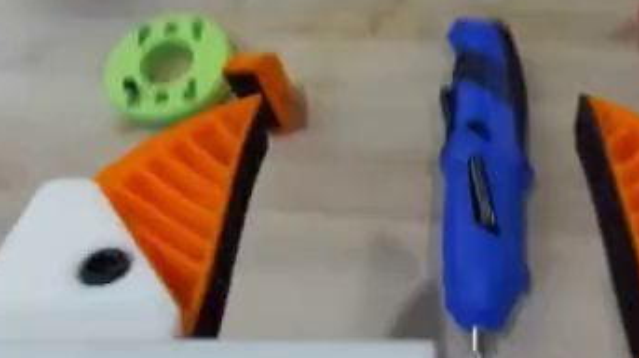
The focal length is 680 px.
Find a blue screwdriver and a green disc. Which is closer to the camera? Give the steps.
Blue screwdriver: pixel (485, 97), depth ≈ 42.4 cm
Green disc: pixel (161, 77), depth ≈ 48.8 cm
Compare the depths: 42.4 < 48.8
Closer to the camera: blue screwdriver
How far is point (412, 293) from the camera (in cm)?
40.3
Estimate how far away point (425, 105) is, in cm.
46.7
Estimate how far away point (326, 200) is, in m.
0.436
